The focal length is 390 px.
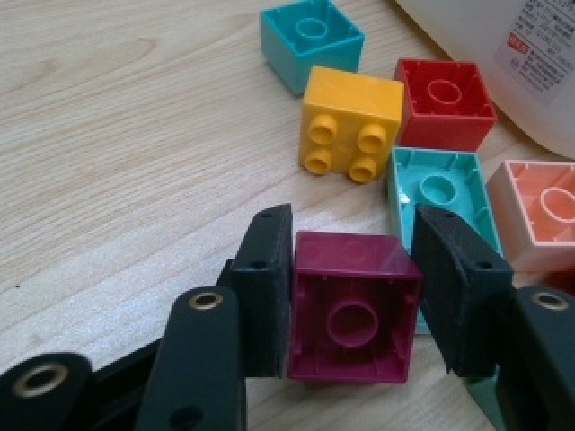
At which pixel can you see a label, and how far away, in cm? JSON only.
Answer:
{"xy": [554, 35], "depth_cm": 12.1}

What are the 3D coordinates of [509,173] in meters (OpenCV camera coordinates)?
(0.071, -0.014, 0.120)

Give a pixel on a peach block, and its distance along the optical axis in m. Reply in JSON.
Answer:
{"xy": [556, 214], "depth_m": 0.122}

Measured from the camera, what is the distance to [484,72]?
15.5 centimetres

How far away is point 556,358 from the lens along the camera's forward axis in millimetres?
50

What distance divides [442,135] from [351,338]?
9.0cm

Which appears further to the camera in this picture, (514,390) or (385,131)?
(385,131)

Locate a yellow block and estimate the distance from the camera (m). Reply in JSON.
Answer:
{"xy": [351, 123], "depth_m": 0.124}

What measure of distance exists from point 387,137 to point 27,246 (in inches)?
4.71

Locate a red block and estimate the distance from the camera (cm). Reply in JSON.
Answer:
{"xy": [444, 101], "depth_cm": 14.8}

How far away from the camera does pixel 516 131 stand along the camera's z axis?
16.1 centimetres

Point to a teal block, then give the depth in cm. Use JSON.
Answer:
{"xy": [439, 189], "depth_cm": 13.4}

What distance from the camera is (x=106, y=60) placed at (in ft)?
0.570

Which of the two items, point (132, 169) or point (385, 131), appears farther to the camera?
point (132, 169)

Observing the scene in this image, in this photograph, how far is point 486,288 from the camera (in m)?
0.065

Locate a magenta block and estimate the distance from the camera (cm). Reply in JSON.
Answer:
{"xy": [351, 306], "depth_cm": 8.8}

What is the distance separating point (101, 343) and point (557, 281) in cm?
14.5

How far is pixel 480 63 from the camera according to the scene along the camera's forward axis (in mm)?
155

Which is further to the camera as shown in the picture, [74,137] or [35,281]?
[74,137]

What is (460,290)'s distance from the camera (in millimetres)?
67

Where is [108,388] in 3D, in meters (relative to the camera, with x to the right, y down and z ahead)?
(-0.028, 0.027, 0.063)

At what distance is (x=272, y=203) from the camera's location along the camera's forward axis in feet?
0.457

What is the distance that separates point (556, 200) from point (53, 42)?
21.1 centimetres
